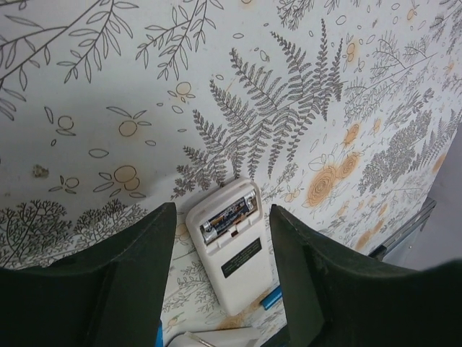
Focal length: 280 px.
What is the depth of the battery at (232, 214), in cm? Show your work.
Physical size ≈ 4.3 cm
Opposite edges: (203, 235), (255, 199)
Size in the image = √((255 - 203)² + (235 - 199)²) = 63 px
Distance = focal length × physical size / size in the image = 280 × 4.3 / 63 = 19.1 cm
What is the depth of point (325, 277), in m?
0.068
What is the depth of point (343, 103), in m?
0.232
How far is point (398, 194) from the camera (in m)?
0.437
